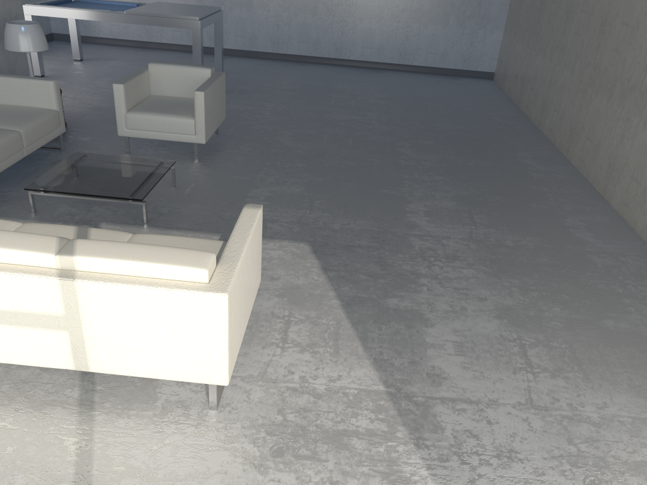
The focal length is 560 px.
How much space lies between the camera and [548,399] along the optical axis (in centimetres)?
252

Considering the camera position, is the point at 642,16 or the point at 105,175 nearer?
the point at 105,175

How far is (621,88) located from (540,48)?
2.36 m

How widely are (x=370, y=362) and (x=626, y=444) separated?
1.11 m

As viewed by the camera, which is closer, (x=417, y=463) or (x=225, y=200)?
(x=417, y=463)

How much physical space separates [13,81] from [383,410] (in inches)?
157

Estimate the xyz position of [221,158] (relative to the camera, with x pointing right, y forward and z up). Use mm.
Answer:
(-888, 4878, 729)

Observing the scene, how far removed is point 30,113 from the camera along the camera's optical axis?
437 cm

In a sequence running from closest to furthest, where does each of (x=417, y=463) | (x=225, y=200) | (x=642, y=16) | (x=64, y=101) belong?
(x=417, y=463), (x=225, y=200), (x=642, y=16), (x=64, y=101)

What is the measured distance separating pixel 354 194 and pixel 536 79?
3.69m

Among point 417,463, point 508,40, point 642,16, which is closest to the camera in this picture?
point 417,463

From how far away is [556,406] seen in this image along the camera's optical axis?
2485 millimetres

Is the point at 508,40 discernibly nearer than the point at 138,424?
No

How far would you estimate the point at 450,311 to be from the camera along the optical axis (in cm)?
308

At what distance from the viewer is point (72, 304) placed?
6.83 feet

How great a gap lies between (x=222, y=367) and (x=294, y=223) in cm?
182

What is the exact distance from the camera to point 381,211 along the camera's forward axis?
4.17 m

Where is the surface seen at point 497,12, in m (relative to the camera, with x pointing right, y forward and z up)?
(2.60, 8.38, 3.45)

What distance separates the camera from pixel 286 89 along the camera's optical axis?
23.8 feet

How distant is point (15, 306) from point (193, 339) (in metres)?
0.68

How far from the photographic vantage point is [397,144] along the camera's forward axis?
559 cm

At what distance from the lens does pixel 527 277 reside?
347 centimetres

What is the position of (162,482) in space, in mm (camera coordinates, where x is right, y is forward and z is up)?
(-573, 1997, -854)
